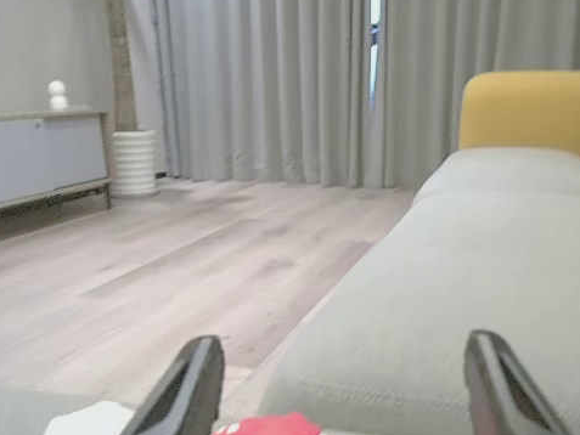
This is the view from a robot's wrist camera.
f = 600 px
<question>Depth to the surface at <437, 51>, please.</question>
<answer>About 3.50 m from the camera.</answer>
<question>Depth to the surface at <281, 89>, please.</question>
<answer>About 3.85 m from the camera.</answer>
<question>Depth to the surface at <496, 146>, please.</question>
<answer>About 2.66 m from the camera.</answer>
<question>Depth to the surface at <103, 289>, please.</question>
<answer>About 1.92 m from the camera.</answer>
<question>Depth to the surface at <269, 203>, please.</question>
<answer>About 3.23 m from the camera.</answer>
